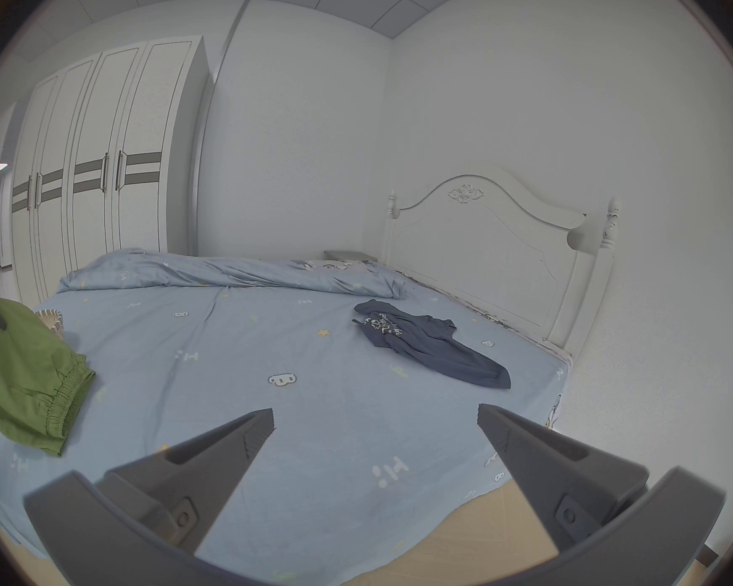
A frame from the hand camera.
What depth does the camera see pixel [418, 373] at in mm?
That's 462 millimetres.
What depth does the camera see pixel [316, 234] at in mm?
That's 1981 millimetres.
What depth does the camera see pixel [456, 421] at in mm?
That's 330 millimetres.
